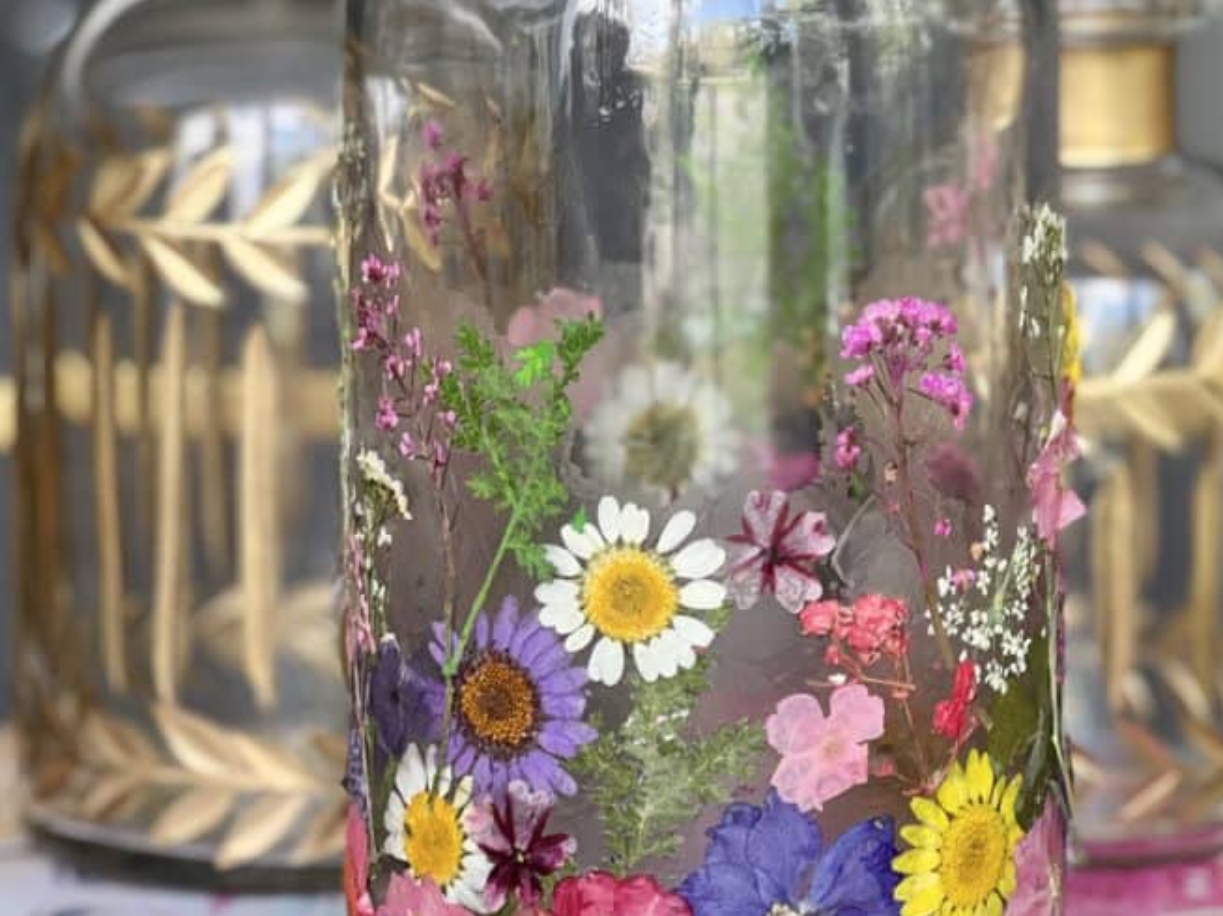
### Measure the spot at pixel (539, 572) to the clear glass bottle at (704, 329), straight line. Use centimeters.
5.5

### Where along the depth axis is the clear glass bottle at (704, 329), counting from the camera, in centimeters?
66.2

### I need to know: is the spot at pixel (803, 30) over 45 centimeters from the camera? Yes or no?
yes

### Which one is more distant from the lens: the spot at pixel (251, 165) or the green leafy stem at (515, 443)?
spot at pixel (251, 165)

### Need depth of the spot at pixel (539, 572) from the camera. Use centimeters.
62.4

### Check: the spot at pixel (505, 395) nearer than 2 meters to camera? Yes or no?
yes

